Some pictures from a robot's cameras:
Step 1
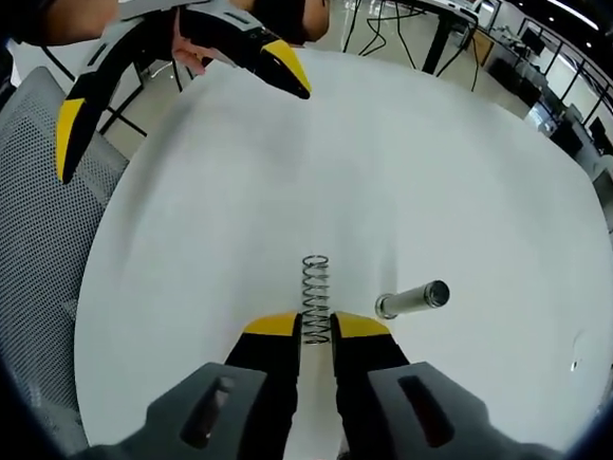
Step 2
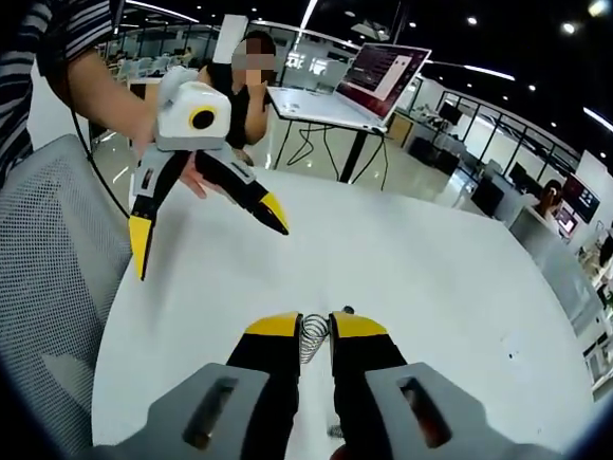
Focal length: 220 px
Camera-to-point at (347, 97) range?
Roughly 63.0 centimetres from the viewpoint.
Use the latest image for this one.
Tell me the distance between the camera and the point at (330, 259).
Around 34.1 centimetres.
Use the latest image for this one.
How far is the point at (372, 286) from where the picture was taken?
It's roughly 32.0 centimetres from the lens.
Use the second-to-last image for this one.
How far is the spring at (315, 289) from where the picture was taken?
13.5 centimetres or so.
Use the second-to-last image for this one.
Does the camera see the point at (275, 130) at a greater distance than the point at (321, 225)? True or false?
true
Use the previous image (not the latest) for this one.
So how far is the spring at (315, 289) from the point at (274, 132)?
About 14.6 centimetres.
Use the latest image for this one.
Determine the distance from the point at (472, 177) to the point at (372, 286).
That's roughly 518.6 centimetres.
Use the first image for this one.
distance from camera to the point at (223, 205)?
The point at (223, 205) sits about 15.7 centimetres away.
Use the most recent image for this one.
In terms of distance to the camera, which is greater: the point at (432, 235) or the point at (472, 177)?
Looks like the point at (472, 177).
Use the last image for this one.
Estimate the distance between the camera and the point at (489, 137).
Roughly 353.4 centimetres.
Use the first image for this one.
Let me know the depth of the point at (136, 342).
10.5 centimetres.
